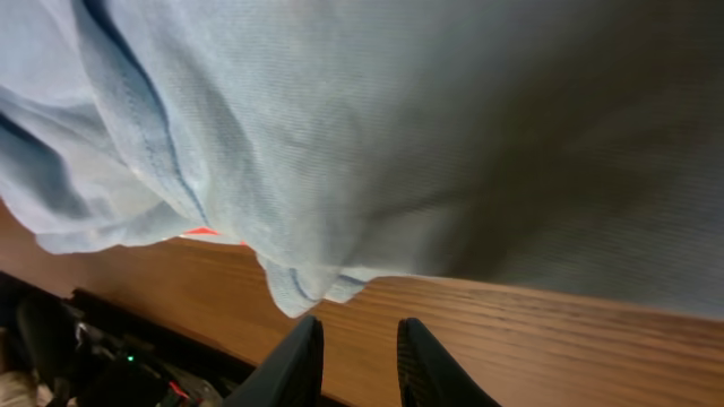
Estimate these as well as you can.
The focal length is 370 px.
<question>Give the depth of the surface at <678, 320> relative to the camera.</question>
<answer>0.117 m</answer>
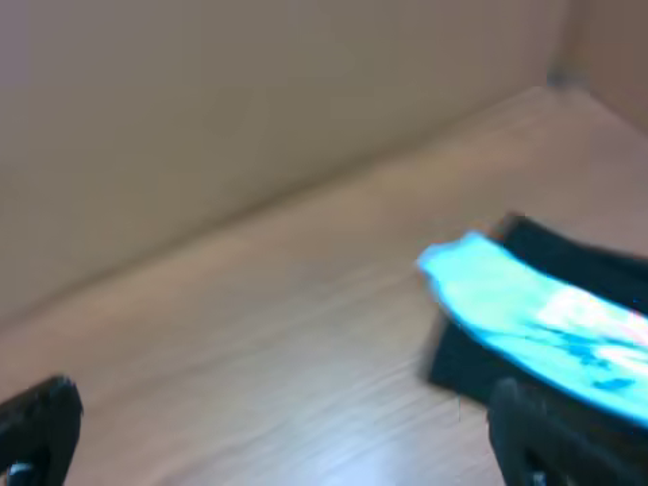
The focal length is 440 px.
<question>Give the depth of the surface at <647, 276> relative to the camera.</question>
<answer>0.440 m</answer>
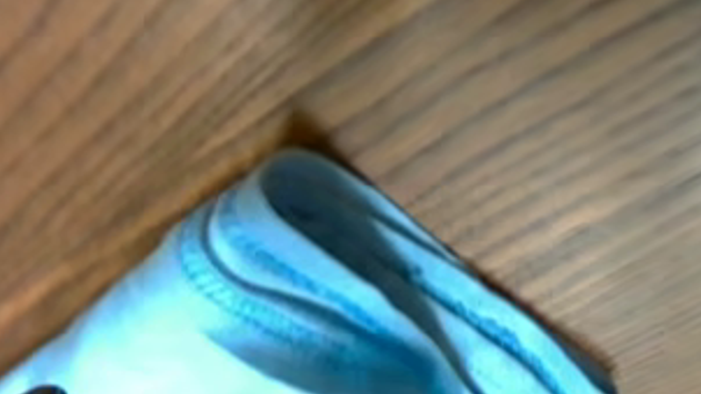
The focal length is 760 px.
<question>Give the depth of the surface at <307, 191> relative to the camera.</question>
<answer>0.180 m</answer>
